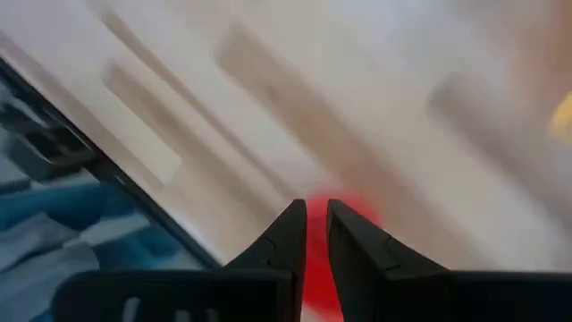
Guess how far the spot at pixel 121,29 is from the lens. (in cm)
25 cm

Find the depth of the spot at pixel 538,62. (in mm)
196 mm

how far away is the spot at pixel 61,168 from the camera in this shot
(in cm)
24 cm

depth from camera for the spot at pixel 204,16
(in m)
0.23 m

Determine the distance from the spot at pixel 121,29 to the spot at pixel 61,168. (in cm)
13 cm

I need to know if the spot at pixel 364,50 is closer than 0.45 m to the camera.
yes

